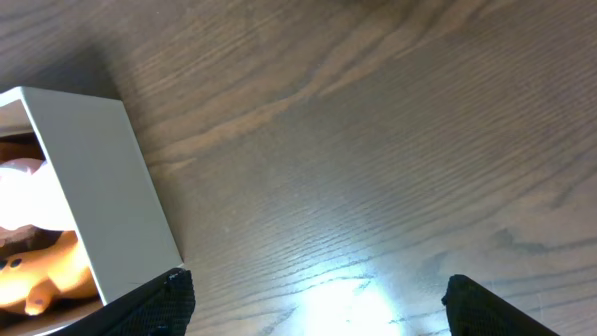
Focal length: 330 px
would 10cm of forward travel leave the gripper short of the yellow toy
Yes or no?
yes
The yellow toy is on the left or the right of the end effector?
left
